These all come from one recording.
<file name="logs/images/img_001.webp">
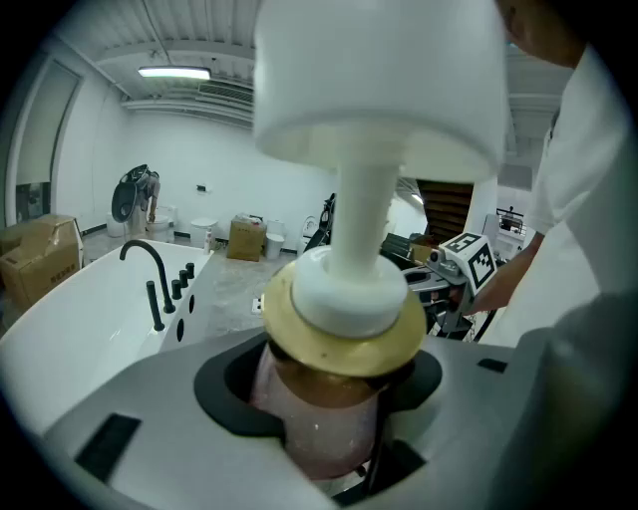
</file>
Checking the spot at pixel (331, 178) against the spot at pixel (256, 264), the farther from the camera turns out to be the spot at pixel (331, 178).
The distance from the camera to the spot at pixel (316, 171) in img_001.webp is 3.26 metres.
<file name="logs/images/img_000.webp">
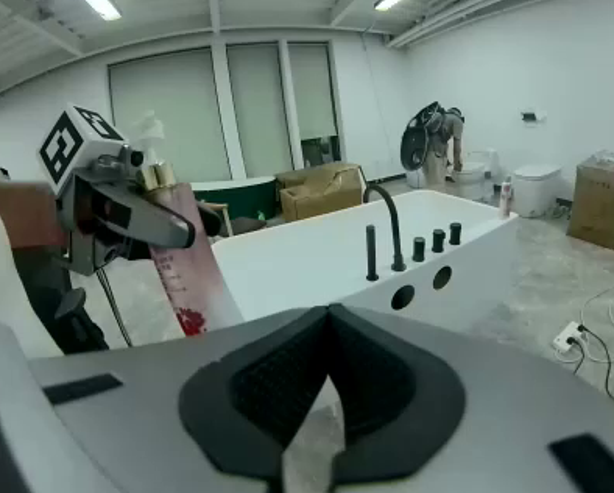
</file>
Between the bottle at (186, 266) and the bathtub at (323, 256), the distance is 1.06 metres.
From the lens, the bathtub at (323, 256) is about 1.25 metres away.
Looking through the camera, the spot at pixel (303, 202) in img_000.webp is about 2.31 metres away.
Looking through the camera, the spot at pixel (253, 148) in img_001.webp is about 2.58 metres away.
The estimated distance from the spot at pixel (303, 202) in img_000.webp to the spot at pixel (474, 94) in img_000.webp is 2.97 metres.
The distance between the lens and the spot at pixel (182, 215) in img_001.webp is 2.43 metres.
